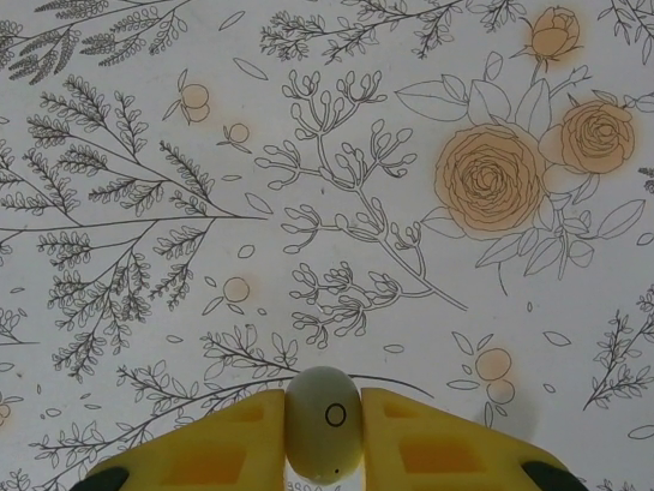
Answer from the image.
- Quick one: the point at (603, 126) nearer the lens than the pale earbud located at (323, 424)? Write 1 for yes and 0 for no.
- 0
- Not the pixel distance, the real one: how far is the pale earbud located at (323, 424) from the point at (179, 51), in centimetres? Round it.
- About 14 centimetres apart.
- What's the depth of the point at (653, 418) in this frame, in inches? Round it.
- 7 inches, roughly.
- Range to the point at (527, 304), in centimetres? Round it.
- Somewhere near 17 centimetres.
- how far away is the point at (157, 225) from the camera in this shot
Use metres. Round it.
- Estimated at 0.16 metres.
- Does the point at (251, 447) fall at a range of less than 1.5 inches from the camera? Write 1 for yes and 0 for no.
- 0
